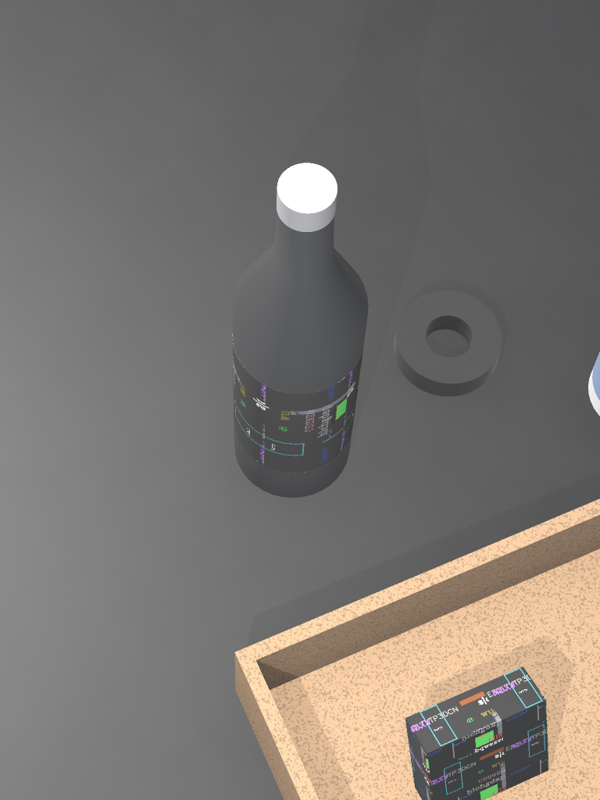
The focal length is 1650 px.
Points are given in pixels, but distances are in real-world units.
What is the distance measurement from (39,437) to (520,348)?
1.080ft

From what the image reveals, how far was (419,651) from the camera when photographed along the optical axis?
3.352 ft

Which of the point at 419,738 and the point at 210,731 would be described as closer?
the point at 419,738

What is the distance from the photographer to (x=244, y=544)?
1.053 m

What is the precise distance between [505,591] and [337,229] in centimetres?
28.8

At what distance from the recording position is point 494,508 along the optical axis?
1069 millimetres

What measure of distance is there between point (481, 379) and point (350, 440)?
0.105 meters

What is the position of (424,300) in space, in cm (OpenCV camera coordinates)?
(8.4, -6.7, 111.5)

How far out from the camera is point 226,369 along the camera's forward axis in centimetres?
110.9

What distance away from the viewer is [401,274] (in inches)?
45.12

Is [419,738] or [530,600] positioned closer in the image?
[419,738]

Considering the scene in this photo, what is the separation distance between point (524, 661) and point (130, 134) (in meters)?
0.472

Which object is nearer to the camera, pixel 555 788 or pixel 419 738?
pixel 419 738

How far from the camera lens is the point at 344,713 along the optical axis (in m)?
1.003

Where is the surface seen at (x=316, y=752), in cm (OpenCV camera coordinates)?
(1.0, 21.2, 99.1)

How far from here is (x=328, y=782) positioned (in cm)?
98.3

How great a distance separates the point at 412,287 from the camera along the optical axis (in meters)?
1.141
